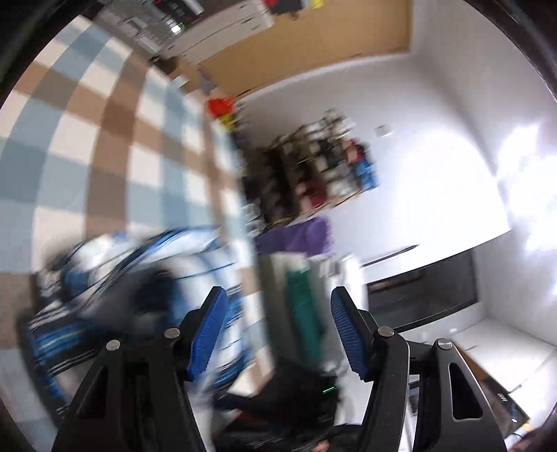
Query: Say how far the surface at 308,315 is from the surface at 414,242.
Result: About 1.25 m apart.
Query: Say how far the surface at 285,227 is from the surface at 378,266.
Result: About 0.74 m apart.
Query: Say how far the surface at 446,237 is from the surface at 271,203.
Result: About 1.35 m apart.
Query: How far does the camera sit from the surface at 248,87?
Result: It's 1.76 m away.
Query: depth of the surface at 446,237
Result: Roughly 1.30 m from the viewpoint.
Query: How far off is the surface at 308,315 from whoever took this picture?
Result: Somewhere near 0.53 m.
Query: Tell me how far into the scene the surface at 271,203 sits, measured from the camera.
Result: Around 1.40 m.
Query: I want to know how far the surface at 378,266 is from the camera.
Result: Roughly 1.46 m from the viewpoint.
